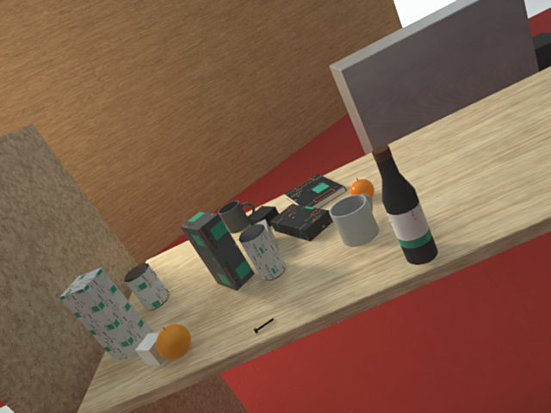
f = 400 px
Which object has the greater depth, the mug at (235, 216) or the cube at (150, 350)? The mug.
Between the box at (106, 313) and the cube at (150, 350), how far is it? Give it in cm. Approx. 13.1cm.
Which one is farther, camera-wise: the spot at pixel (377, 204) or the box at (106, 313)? The spot at pixel (377, 204).
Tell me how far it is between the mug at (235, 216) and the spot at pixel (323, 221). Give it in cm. Approx. 32.7cm.
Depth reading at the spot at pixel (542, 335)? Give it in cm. Approx. 145.3cm.
